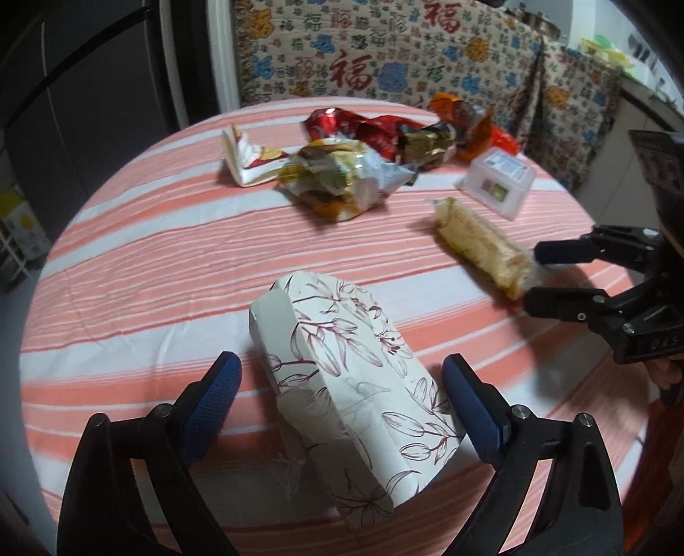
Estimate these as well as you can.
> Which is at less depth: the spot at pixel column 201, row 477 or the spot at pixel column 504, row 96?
The spot at pixel column 201, row 477.
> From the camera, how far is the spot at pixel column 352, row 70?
About 0.533 m.
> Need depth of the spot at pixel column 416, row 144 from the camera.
About 0.182 m.
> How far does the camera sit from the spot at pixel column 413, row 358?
About 0.103 m.
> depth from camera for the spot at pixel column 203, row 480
About 0.078 m.
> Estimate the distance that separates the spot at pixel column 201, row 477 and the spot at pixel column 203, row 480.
About 0.002 m.
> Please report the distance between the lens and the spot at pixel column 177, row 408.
About 0.065 m.
